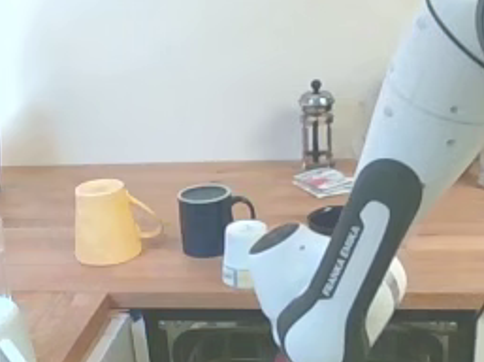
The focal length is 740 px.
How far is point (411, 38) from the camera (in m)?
0.642
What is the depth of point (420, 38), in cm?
62.8
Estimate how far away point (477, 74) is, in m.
0.612
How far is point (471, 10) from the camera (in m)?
0.592
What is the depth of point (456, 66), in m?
0.612
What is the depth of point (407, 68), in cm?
64.4
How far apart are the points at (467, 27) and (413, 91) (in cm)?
7.1
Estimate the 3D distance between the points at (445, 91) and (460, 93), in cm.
1.2
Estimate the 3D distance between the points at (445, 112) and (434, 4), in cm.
8.9
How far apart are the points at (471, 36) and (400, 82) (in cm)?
7.6
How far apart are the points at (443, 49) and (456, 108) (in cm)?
5.1
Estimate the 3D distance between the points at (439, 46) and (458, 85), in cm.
3.6
